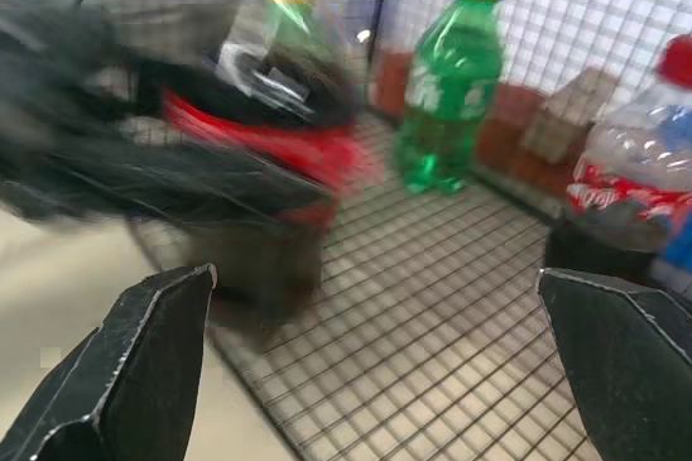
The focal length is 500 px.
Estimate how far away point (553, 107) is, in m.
0.408
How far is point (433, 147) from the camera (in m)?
0.386
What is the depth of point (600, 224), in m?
0.285
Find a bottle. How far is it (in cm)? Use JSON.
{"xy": [457, 65], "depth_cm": 34.5}
